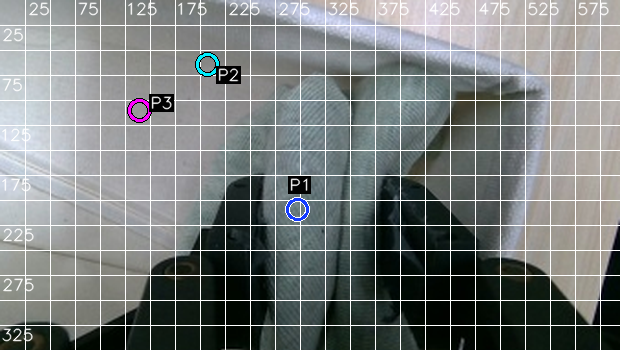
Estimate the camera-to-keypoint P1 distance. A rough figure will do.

3 inches

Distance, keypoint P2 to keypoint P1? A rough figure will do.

4 inches

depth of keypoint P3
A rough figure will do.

7 inches

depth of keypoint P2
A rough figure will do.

7 inches

